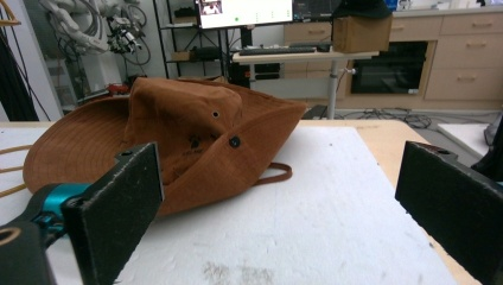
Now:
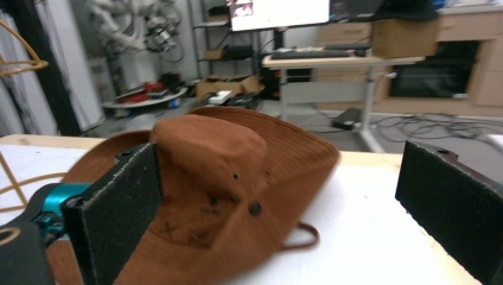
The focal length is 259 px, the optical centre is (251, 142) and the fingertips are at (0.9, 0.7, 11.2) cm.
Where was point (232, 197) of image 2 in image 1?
[213, 134]
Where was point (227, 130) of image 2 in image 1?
[204, 85]
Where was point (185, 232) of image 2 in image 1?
[170, 172]
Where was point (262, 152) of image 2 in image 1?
[238, 101]
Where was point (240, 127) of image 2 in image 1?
[216, 86]
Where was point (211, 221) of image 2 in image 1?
[193, 158]
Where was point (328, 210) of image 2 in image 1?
[299, 155]
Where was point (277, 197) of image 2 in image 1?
[253, 133]
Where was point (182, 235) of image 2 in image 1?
[166, 176]
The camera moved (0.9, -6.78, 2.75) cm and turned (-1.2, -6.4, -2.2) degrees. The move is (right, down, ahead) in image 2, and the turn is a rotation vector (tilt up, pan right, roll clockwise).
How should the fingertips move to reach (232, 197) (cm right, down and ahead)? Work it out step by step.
In image 1: (213, 134)
Lens distortion: small
With the camera's turn undone = (213, 134) rotated by (1.2, 6.4, 2.2) degrees = (243, 128)
Shift in y = 128 - 197 = -69 px
Pixels from centre = 128 - 142 = -14 px
Depth = (focal length * move down - pixels from centre * move ahead) / shift = (259 * (-6.78) - (-14) * 2.75) / (-69) = (-1756.02 - (-38.5)) / (-69) = -1717.52 / (-69) = 24.9 cm
Right of the camera = (x - centre x) * depth / focal length = (232 - 251) * 24.9 / 259 = -1.8 cm
Down from the camera = (y - centre y) * depth / focal length = (197 - 142) * 24.9 / 259 = 5.3 cm
Offset = (right, down, depth) - fingertips = (-1.8, 5.3, 24.9) - (0.9, 0.7, 11.2) = (-2.7, 4.6, 13.7) cm
Between the fingers? no
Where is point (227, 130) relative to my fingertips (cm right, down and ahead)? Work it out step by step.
In image 1: (204, 85)
Lens distortion: small
With the camera's turn undone = (204, 85) rotated by (1.2, 6.4, 2.2) degrees = (236, 79)
Shift in y = 79 - 130 = -51 px
Pixels from centre = 79 - 142 = -63 px
Depth = (focal length * move down - pixels from centre * move ahead) / shift = (259 * (-6.78) - (-63) * 2.75) / (-51) = (-1756.02 - (-173.25)) / (-51) = -1582.77 / (-51) = 31.0 cm
Right of the camera = (x - centre x) * depth / focal length = (227 - 251) * 31.0 / 259 = -2.9 cm
Down from the camera = (y - centre y) * depth / focal length = (130 - 142) * 31.0 / 259 = -1.4 cm
Offset = (right, down, depth) - fingertips = (-2.9, -1.4, 31.0) - (0.9, 0.7, 11.2) = (-3.8, -2.1, 19.8) cm
Between the fingers? no
